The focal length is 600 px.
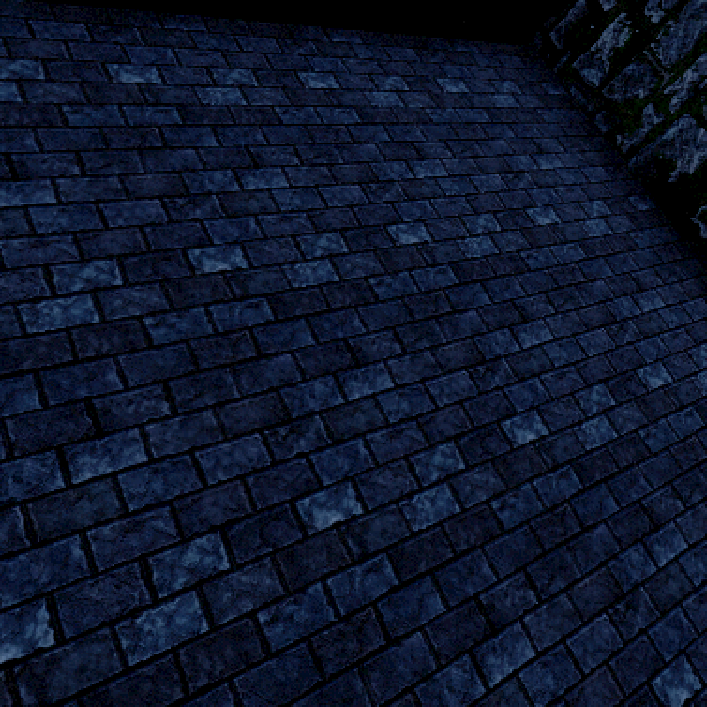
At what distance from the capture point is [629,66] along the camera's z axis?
244 inches

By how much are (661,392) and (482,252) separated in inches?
64.3

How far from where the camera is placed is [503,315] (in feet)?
14.1

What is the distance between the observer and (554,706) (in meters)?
3.04

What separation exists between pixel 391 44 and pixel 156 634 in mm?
5130

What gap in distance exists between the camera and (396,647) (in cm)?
277

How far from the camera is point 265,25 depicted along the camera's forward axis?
471cm

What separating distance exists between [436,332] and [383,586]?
5.38 feet

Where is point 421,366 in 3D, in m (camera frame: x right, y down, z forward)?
(0.38, 0.08, 3.70)

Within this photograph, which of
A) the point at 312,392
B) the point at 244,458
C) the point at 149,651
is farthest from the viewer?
the point at 312,392

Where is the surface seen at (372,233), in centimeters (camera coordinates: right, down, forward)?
(10, -81, 408)

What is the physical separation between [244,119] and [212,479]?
257 cm

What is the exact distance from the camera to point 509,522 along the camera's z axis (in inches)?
136

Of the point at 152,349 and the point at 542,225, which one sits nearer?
the point at 152,349

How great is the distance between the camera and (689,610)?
3.78 metres

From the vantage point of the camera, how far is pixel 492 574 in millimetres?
3225

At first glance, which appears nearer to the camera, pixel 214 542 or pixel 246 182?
pixel 214 542

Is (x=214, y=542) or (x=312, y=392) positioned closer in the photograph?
(x=214, y=542)

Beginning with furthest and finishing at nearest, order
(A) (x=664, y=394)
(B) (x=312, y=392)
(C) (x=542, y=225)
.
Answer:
(C) (x=542, y=225), (A) (x=664, y=394), (B) (x=312, y=392)

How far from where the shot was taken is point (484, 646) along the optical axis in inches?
118

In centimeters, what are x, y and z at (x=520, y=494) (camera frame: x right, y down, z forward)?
(92, 80, 359)

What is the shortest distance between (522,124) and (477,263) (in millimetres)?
2101

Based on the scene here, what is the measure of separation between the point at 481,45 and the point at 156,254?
15.2ft
